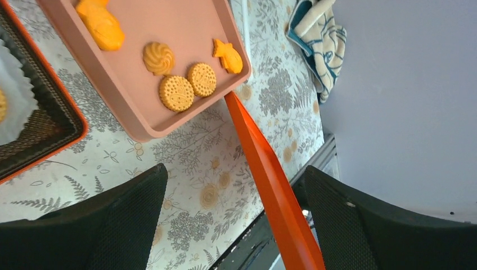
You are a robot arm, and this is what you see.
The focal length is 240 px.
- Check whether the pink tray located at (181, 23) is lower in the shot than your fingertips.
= no
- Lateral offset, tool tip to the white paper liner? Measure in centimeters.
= left by 19
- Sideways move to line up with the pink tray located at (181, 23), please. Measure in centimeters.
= left by 8
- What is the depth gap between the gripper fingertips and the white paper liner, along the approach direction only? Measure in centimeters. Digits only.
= 8
